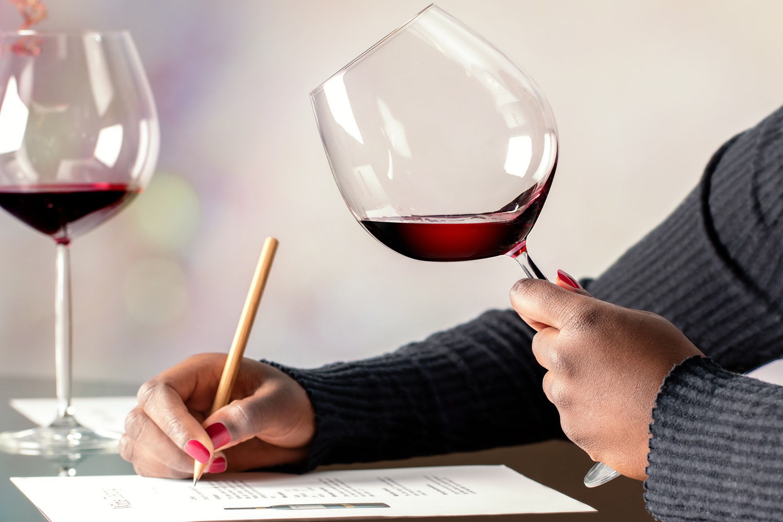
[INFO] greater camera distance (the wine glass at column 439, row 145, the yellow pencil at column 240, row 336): the yellow pencil
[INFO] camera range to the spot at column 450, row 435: 78.9 cm
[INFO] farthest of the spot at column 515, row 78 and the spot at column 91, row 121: the spot at column 91, row 121
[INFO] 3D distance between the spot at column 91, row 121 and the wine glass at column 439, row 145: 29.4 cm
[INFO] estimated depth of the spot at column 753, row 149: 85.3 cm
